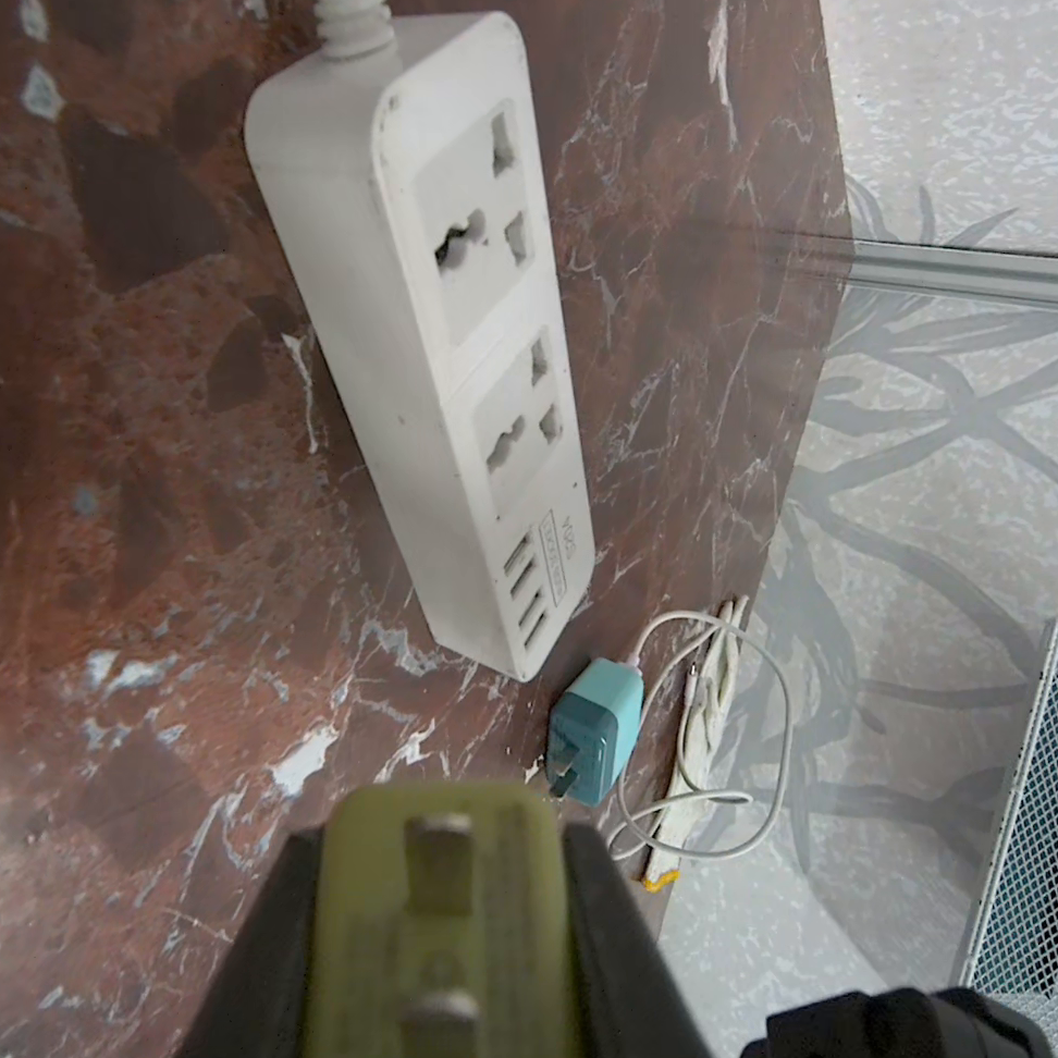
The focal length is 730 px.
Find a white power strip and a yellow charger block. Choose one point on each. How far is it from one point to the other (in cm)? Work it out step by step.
White power strip: pixel (423, 343), depth ≈ 13.8 cm
Yellow charger block: pixel (438, 942), depth ≈ 7.5 cm
Offset in the image plane ≈ 6.6 cm
Depth offset = 13.8 - 7.5 = 6.3 cm
Straight-line distance = sqrt(offset in the image plane^2 + depth offset^2) = sqrt(6.6^2 + 6.3^2) = 9.1 cm
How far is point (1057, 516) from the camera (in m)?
0.632
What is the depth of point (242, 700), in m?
0.165
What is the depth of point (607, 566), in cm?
33.5
